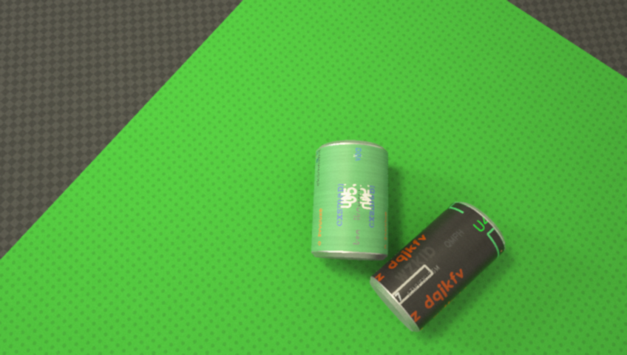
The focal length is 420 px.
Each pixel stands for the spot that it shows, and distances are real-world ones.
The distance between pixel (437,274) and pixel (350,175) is 118 mm.
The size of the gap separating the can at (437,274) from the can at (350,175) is 5 mm.
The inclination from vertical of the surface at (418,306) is 72 deg.
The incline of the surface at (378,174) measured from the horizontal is 41 deg.
